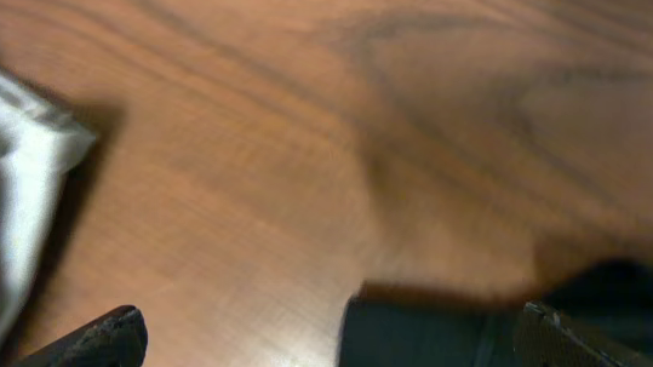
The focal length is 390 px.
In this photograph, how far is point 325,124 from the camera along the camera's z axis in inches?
8.68

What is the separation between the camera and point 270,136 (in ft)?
0.746

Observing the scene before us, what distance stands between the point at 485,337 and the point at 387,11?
0.179 m

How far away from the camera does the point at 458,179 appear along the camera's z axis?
199 mm

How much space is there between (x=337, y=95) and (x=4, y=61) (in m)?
0.249

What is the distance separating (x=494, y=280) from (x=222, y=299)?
144mm

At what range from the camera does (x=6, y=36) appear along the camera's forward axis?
28.8cm

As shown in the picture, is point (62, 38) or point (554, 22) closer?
point (554, 22)

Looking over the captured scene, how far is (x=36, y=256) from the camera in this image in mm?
229

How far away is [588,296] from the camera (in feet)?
0.585

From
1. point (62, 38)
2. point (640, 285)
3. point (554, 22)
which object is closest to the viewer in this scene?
point (640, 285)

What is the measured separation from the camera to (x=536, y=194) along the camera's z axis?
19.0 cm

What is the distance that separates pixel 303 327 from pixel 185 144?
12.8cm

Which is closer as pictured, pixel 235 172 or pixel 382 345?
pixel 382 345

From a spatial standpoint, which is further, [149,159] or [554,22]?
[149,159]

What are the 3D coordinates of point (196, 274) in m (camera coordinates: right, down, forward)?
(-0.074, 0.052, 0.226)

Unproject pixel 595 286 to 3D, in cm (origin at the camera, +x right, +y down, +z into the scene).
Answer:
(12.4, 4.8, 17.8)

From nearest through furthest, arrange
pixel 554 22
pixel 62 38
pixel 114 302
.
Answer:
pixel 554 22 < pixel 114 302 < pixel 62 38

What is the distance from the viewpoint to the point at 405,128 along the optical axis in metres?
0.209

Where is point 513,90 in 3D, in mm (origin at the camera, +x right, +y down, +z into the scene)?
(95, -48, 199)

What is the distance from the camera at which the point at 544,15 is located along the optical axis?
201 mm

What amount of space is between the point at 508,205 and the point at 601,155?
0.049 m

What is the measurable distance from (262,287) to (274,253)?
20 millimetres
